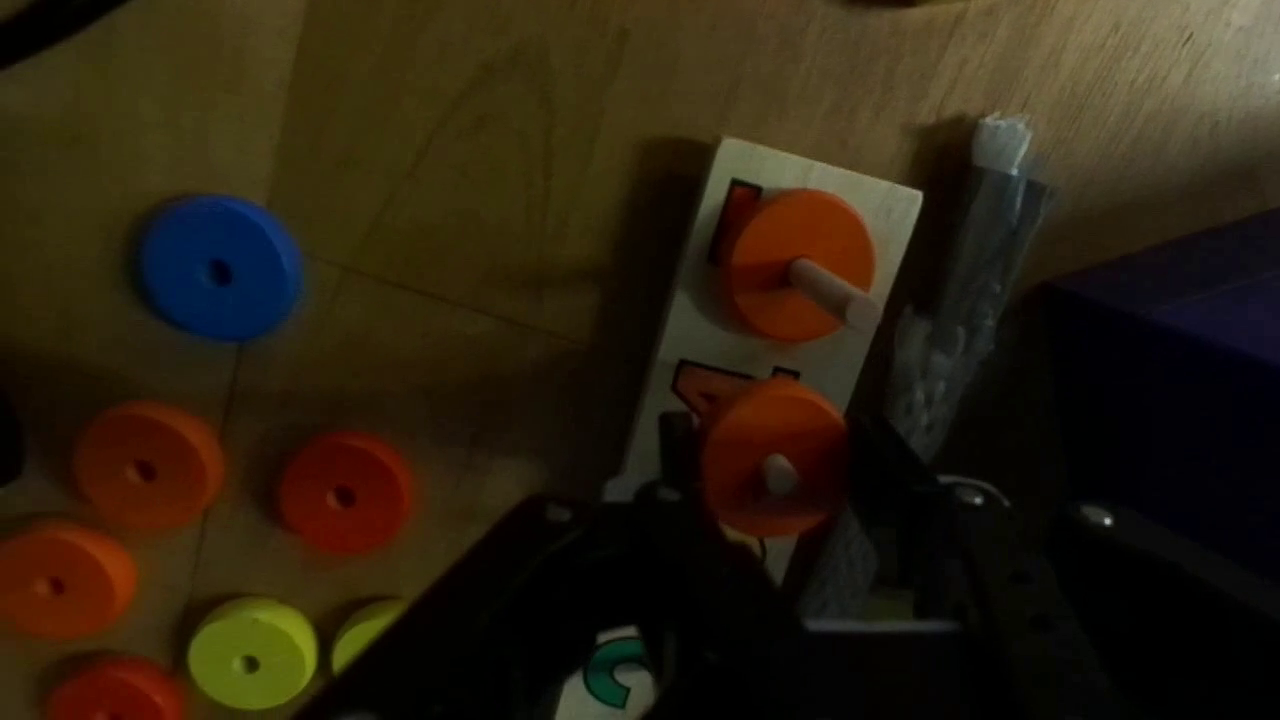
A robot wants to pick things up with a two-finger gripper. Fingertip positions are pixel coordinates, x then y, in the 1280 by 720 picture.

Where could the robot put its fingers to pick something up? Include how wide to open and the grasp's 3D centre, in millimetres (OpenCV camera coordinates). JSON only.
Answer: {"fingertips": [[73, 383], [238, 528]], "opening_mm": 59, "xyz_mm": [-139, 27, 211]}

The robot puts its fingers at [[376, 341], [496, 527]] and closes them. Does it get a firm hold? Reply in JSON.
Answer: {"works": false, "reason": "misses"}

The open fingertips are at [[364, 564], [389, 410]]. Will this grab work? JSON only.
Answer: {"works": true}

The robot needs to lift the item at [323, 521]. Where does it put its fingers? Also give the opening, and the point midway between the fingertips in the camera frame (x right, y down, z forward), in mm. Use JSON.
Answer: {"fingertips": [[259, 436], [440, 531]], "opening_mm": 59, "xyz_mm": [-86, 36, 218]}

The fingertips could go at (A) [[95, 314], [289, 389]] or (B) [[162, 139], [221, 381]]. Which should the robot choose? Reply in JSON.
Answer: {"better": "B", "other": "misses"}

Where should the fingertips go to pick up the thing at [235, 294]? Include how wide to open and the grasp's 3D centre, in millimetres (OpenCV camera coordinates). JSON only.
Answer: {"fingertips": [[166, 160], [290, 365]], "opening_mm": 60, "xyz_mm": [-110, -26, 196]}

